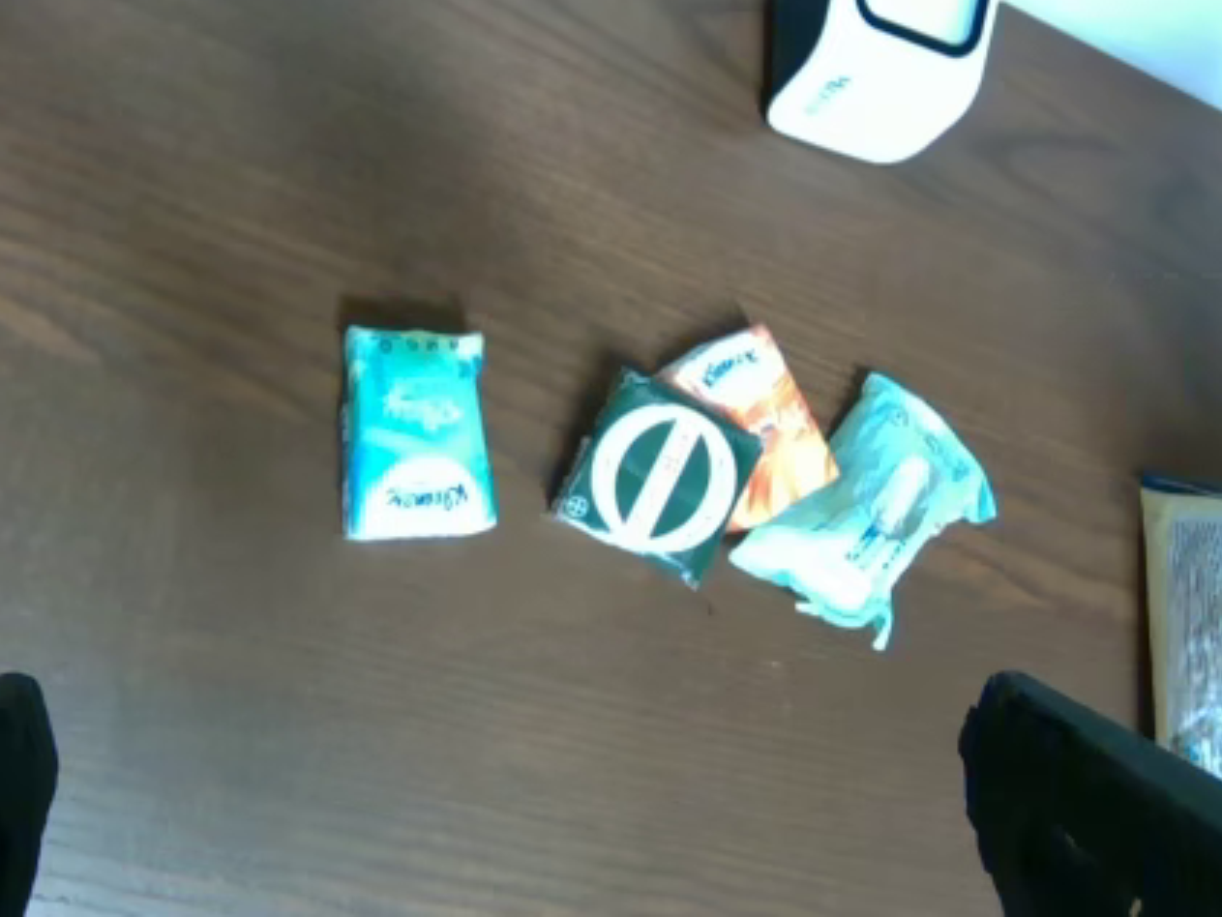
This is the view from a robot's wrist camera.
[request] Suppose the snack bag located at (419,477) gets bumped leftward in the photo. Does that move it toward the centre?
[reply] no
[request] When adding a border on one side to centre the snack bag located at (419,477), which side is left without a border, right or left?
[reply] right
